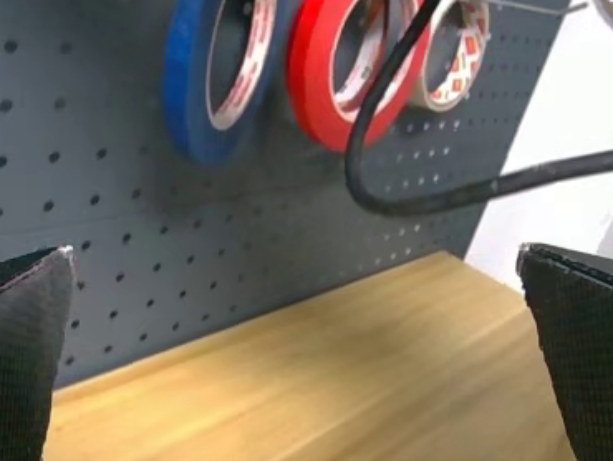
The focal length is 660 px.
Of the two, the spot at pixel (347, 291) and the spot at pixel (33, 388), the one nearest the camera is the spot at pixel (33, 388).
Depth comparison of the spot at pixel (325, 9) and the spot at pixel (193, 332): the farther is the spot at pixel (193, 332).
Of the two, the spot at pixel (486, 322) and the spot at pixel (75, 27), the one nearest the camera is the spot at pixel (75, 27).
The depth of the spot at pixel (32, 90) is 26 centimeters.
